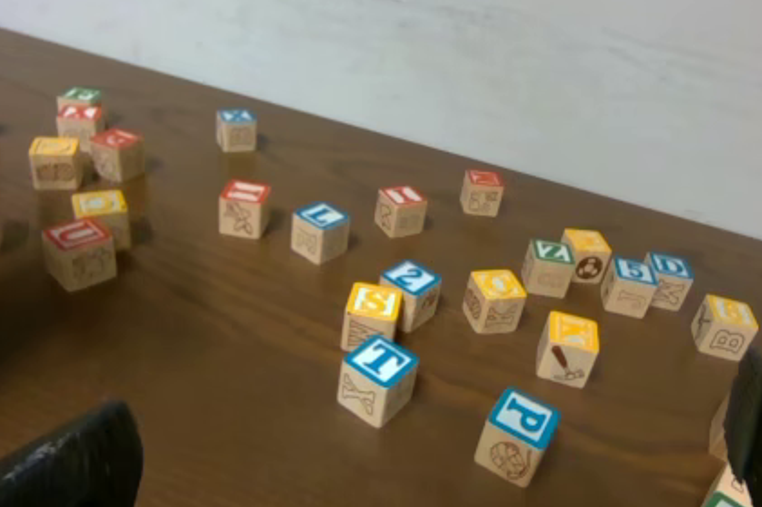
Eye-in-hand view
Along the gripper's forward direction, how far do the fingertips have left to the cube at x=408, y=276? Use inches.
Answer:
10.1 in.
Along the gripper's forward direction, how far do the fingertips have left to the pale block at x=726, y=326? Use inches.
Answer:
10.6 in.
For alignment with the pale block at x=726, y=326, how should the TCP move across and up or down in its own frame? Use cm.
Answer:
Right: 20.3 cm, down: 15.4 cm.
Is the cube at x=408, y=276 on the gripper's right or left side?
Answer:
Left.
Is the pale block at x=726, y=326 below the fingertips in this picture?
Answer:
No.
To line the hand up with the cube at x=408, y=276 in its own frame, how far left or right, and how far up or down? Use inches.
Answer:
Left: 0.6 in, down: 4.2 in.
